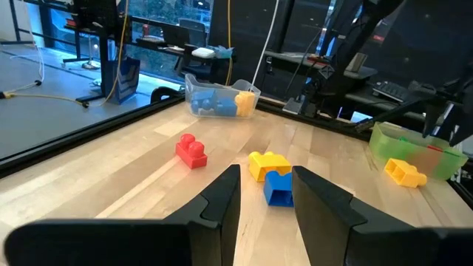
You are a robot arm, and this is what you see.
I'd like the real length of the red block at (189, 148), please.
Around 65 millimeters long.
Which lies at a shorter distance from the camera: the yellow block at (401, 171) or the red block at (189, 148)?
The closer one is the red block.
If I'm looking through this camera, how far away is the blue brick at (278, 184)?
About 367 millimeters.
